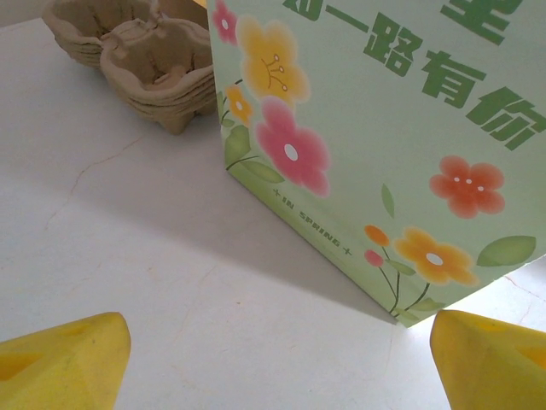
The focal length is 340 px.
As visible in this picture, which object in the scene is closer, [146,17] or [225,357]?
[225,357]

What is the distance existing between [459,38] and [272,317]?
213 millimetres

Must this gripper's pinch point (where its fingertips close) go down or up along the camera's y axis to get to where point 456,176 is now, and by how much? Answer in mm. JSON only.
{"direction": "up", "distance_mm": 46}

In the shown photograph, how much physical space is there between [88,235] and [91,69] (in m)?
0.23

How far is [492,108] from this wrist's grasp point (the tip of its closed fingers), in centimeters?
9.7

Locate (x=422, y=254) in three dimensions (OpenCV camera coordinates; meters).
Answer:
(0.082, 0.028, 0.183)

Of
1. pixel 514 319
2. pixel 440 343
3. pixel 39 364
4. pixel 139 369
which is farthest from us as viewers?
pixel 514 319

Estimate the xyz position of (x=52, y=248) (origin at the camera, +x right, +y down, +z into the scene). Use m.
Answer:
(-0.186, 0.037, 0.279)

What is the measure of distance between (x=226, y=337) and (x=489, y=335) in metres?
0.20

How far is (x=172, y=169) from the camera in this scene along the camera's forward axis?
32.5 cm

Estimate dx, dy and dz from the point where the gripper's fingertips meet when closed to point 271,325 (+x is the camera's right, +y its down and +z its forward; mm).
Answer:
(-3, 56, 158)

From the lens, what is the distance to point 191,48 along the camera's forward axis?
1.095 ft

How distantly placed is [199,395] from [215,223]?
133 millimetres

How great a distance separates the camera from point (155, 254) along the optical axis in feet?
0.92

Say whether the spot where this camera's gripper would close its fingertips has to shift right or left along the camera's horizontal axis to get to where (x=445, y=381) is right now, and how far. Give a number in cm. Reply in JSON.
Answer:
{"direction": "right", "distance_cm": 4.4}

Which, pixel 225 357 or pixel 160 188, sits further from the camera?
pixel 160 188

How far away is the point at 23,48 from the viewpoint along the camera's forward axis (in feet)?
1.38

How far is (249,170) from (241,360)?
14.8 centimetres

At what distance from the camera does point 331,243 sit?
256mm

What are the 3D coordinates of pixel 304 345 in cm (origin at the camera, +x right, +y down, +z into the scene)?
(2.2, 10.3, 24.5)

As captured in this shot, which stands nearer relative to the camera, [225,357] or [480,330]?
[480,330]

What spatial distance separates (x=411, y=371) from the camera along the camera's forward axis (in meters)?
0.24

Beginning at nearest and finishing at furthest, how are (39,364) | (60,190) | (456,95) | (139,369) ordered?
(39,364) < (456,95) < (139,369) < (60,190)

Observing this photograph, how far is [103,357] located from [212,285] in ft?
0.61

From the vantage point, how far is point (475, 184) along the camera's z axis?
13.0cm

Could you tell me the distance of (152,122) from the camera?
357 mm

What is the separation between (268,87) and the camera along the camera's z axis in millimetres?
194
